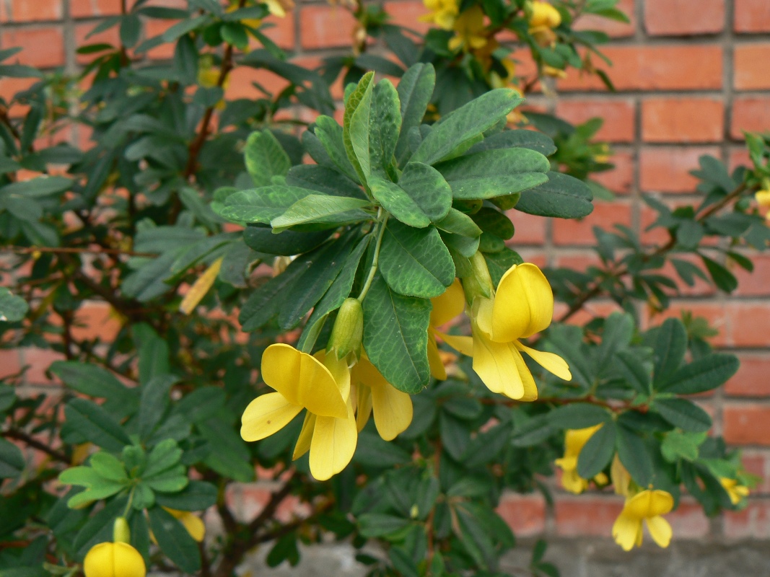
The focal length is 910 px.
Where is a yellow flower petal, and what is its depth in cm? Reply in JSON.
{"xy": [333, 445], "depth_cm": 18.3}
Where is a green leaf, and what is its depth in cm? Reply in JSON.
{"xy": [397, 335], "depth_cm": 18.2}
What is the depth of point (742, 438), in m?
0.530
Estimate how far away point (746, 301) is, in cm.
51.9
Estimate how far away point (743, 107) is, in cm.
50.2
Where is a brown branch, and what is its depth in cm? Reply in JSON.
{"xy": [649, 256], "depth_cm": 36.6}
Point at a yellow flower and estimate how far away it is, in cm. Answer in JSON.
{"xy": [508, 327], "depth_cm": 18.2}
